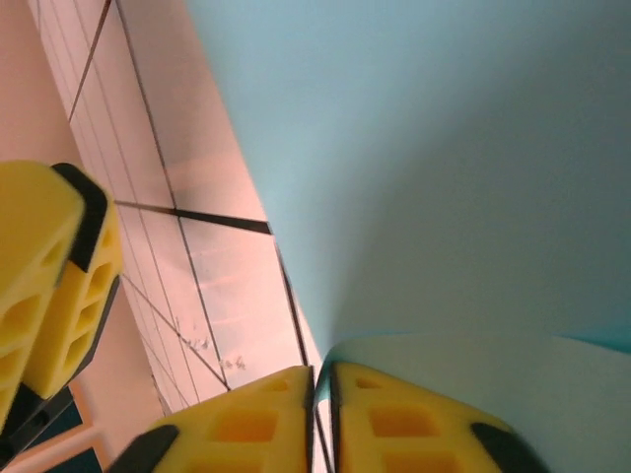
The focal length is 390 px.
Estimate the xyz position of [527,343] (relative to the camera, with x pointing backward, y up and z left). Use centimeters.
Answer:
(-5.6, -1.5, -3.1)

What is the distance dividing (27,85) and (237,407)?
60.3 cm

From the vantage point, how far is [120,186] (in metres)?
0.31

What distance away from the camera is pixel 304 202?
0.304 feet

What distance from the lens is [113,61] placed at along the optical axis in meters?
0.20

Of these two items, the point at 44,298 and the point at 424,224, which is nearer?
the point at 424,224

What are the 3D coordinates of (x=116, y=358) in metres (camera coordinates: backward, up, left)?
(-0.589, -0.179, 0.302)

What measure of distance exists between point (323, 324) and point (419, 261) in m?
0.04

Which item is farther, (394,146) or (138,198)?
(138,198)

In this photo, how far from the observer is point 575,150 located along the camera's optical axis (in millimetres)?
43

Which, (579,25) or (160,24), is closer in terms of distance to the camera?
(579,25)

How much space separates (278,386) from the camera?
0.08 m

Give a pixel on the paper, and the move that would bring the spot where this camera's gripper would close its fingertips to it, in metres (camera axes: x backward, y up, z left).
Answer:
[444, 177], offset (0.035, 0.044, -0.017)

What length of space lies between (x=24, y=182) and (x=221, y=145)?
0.181ft

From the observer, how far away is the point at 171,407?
52.5 centimetres

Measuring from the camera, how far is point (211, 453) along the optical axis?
5.8cm

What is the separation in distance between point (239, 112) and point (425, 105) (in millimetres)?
63

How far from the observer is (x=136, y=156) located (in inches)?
8.95
